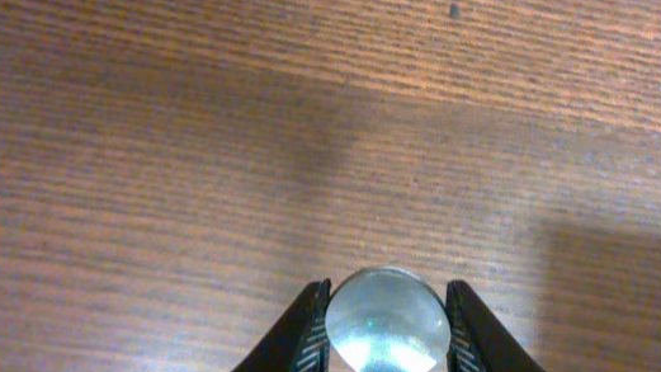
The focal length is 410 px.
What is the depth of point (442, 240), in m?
0.14
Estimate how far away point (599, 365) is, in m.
0.14
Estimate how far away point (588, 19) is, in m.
0.12
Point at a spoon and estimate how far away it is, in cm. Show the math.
Pixel: (386, 318)
Endpoints: (347, 361), (429, 288)
Size in pixels = √((429 − 347)² + (361 − 288)²) = 110 px
Real size ≈ 2.4 cm
Distance from the camera = focal length × real size ÷ size in pixels = 410 × 2.4 ÷ 110 = 8.9 cm
